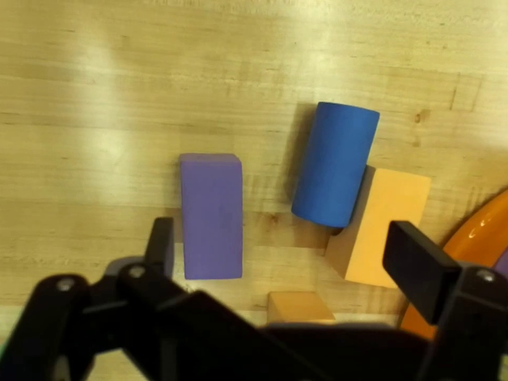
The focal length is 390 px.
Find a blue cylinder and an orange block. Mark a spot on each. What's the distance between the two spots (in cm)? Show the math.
Blue cylinder: pixel (344, 123), depth ≈ 23.2 cm
Orange block: pixel (393, 191), depth ≈ 24.1 cm
Difference in the image plane ≈ 5.3 cm
Depth difference = 24.1 - 23.2 = 0.9 cm
Distance = sqrt(difference in the image plane^2 + depth difference^2) = sqrt(5.3^2 + 0.9^2) = 5.4 cm
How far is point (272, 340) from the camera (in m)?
0.080
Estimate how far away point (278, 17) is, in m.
0.250
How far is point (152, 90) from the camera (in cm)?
25.5
